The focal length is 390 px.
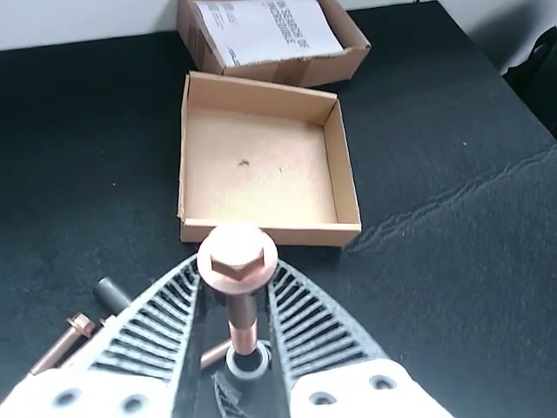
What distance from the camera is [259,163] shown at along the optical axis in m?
0.386

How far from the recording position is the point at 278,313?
0.331 ft

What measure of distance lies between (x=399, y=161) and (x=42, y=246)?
362 millimetres

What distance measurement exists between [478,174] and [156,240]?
0.387 m

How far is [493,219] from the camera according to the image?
454 millimetres

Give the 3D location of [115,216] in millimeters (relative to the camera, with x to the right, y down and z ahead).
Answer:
(-125, 13, 320)

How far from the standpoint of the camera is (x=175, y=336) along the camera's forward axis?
0.301 ft

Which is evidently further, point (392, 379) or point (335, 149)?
point (335, 149)

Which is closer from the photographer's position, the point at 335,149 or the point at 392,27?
the point at 335,149

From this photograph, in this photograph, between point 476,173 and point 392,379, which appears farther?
point 476,173

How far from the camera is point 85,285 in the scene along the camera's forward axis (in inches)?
11.40

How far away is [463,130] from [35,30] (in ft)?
1.627

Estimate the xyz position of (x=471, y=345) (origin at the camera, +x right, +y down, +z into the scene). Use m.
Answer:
(0.185, 0.134, 0.366)

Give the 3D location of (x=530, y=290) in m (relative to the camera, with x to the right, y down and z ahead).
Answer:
(0.275, 0.096, 0.419)

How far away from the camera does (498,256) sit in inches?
16.89

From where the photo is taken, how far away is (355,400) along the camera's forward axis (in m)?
0.073

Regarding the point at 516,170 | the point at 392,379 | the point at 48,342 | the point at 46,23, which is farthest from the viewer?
the point at 516,170

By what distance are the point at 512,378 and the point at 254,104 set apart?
35.5 centimetres

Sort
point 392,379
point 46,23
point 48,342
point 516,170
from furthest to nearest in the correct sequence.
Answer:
point 516,170 > point 46,23 > point 48,342 > point 392,379

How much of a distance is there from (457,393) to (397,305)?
0.085m

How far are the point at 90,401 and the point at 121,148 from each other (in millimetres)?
308

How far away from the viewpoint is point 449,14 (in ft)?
2.179

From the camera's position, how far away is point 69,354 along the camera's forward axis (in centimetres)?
26.1
